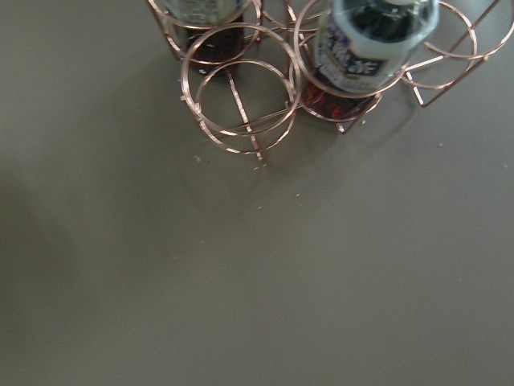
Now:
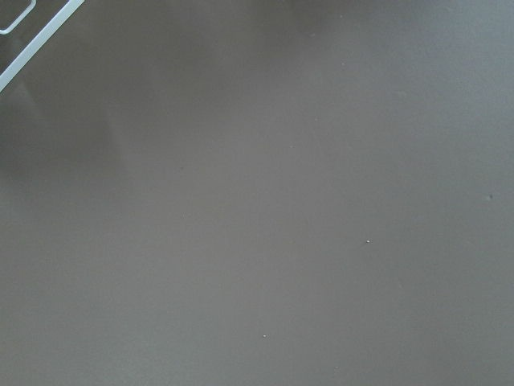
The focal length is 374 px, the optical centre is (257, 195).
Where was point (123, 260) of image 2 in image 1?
out of view
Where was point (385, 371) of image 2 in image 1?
out of view
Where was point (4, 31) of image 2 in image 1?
out of view
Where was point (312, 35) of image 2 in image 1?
[173, 261]
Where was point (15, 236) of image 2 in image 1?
out of view
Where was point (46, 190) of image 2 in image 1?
out of view
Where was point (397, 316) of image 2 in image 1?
out of view
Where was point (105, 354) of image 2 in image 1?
out of view
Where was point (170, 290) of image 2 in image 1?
out of view
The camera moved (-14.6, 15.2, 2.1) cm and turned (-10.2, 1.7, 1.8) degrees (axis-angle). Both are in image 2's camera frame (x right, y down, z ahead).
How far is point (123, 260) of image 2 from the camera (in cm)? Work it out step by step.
In image 1: out of view, so can't triangulate
Estimated depth ~ 36.5 cm
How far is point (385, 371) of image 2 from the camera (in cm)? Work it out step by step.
In image 1: out of view, so can't triangulate
Estimated depth ~ 38.0 cm
